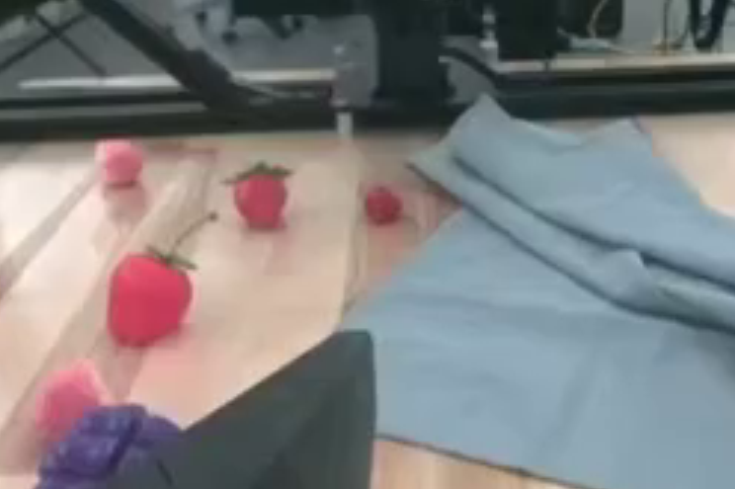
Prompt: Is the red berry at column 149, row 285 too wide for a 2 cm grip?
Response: yes

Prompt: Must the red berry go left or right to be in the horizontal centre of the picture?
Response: right

